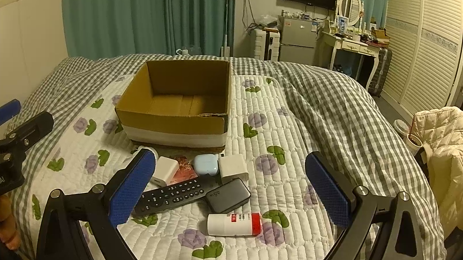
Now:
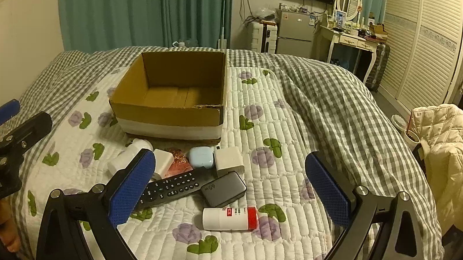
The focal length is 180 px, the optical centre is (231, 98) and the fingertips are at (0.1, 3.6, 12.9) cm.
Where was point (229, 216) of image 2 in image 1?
[233, 221]
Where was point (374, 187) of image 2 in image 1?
[375, 190]
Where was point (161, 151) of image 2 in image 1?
[167, 158]
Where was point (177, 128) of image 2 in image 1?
[182, 136]
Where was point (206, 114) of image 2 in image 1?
[210, 122]
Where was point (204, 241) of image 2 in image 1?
[209, 246]
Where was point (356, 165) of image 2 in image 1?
[358, 171]
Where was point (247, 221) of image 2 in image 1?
[251, 227]
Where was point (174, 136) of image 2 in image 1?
[180, 144]
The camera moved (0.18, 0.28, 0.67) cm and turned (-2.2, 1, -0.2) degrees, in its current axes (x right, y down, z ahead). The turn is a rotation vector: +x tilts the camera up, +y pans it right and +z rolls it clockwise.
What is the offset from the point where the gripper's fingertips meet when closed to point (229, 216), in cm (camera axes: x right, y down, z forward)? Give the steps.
Match in image 1: (233, 221)
Lens distortion: too large to triangulate
Depth ≈ 20.7 cm
Right of the camera ≈ -0.3 cm
Down from the camera ≈ 16.0 cm
Offset = (right, down, depth) − fingertips = (-0.3, 16.0, 20.7) − (0.1, 3.6, 12.9) = (-0.4, 12.4, 7.8) cm
Between the fingers? no
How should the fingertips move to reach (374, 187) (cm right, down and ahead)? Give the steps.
Match in image 1: (375, 190)
Lens distortion: too large to triangulate
Depth ≈ 18.7 cm
Right of the camera ≈ 22.3 cm
Down from the camera ≈ 13.8 cm
Offset = (right, down, depth) − fingertips = (22.3, 13.8, 18.7) − (0.1, 3.6, 12.9) = (22.2, 10.2, 5.8) cm
Between the fingers? no
